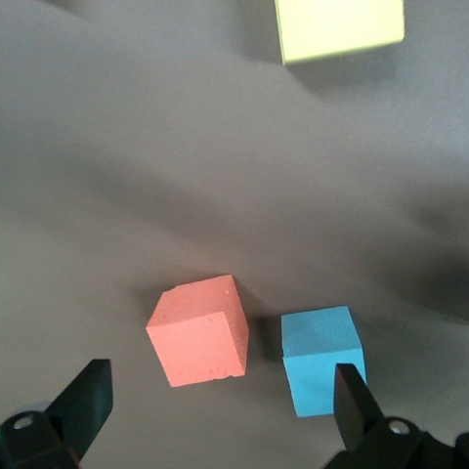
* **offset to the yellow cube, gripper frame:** Right: 47 mm; up: 169 mm; forward: 48 mm
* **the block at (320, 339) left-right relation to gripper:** Right
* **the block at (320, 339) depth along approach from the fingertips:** 129 mm
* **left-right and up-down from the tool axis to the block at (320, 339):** Right: 67 mm; down: 28 mm
